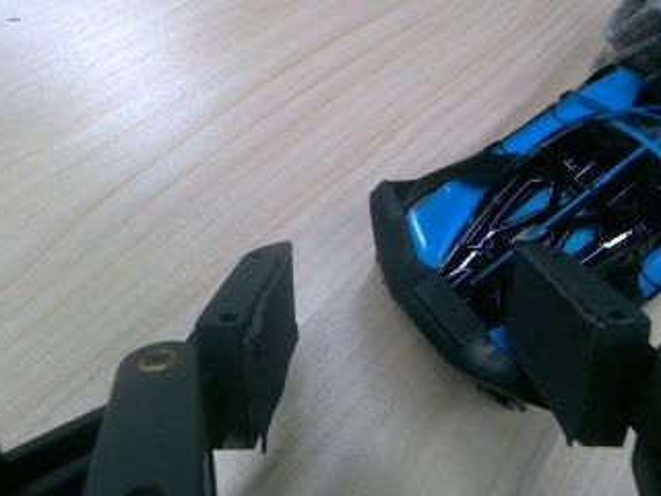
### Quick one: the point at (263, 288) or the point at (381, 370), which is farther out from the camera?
The point at (381, 370), by depth.

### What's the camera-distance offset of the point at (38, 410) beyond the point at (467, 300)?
0.9 inches, approximately.

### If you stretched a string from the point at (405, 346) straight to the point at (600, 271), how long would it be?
Around 2.2 inches, point to point.

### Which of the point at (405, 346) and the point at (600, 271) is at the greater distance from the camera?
The point at (405, 346) is further.

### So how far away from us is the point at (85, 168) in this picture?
I'd estimate 6.1 inches.

